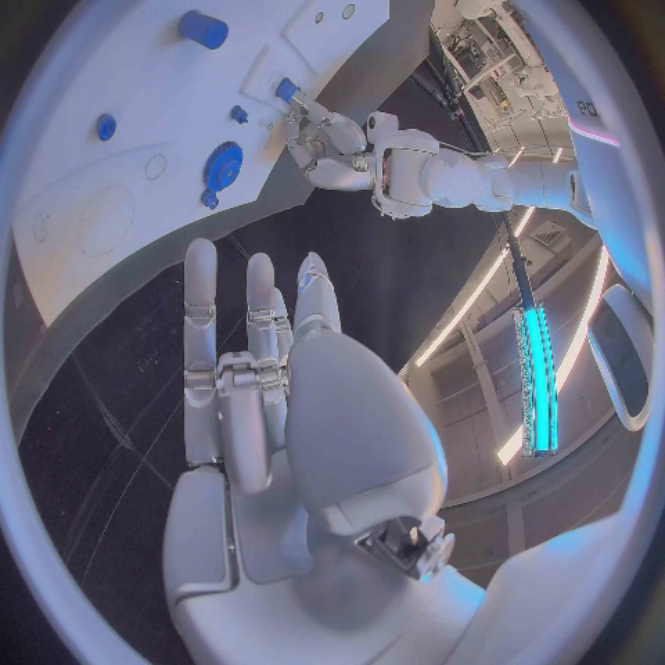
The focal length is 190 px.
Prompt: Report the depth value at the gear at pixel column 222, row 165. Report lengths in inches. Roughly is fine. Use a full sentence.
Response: The range from the camera to the gear at pixel column 222, row 165 is 7 inches.

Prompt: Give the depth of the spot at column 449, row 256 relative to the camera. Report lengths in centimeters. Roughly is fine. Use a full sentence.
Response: The depth of the spot at column 449, row 256 is 110 centimeters.

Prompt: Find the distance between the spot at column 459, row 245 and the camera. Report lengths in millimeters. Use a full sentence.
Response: The z-distance from the camera to the spot at column 459, row 245 is 1068 millimeters.

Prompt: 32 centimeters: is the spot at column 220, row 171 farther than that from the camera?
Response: No

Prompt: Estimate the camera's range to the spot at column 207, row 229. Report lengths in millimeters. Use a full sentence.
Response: Seen from the camera, the spot at column 207, row 229 lies at a depth of 280 millimeters.

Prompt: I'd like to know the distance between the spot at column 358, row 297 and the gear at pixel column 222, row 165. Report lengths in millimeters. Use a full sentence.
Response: The Euclidean distance from the spot at column 358, row 297 to the gear at pixel column 222, row 165 measures 1092 millimeters.

